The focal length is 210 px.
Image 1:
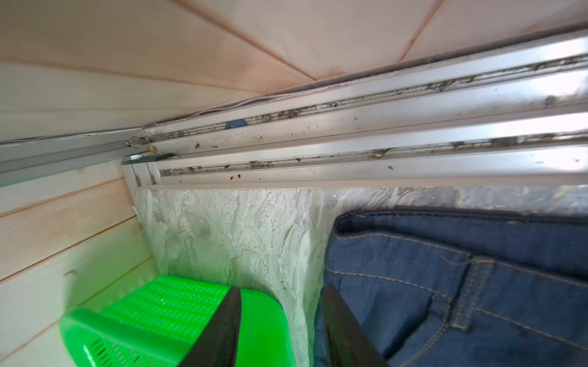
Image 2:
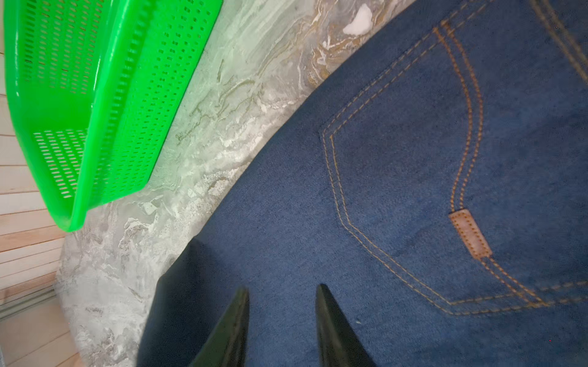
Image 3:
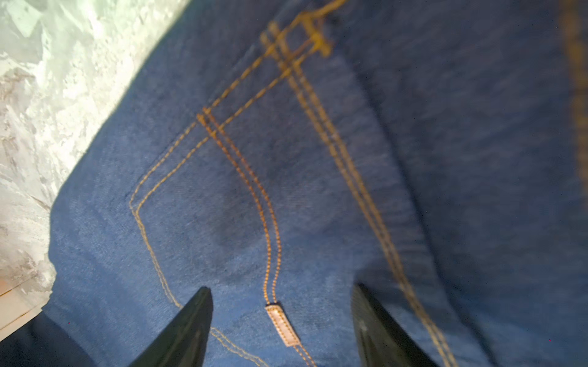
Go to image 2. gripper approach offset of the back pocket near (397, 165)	6.6 centimetres.
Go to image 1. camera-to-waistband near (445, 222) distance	14.2 centimetres.
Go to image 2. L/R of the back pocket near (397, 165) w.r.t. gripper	Right.
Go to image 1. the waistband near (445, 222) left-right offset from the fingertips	11.6 centimetres to the right.
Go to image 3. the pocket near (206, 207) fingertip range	5.4 centimetres.
